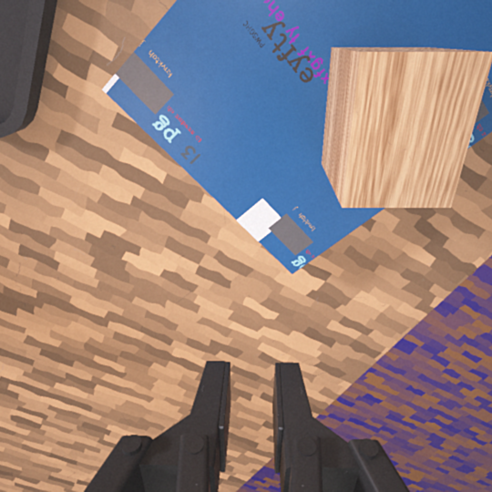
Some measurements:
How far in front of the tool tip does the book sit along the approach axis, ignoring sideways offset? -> approximately 0.125 m
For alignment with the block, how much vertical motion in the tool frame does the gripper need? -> up 0.072 m
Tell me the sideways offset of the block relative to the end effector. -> right 0.057 m
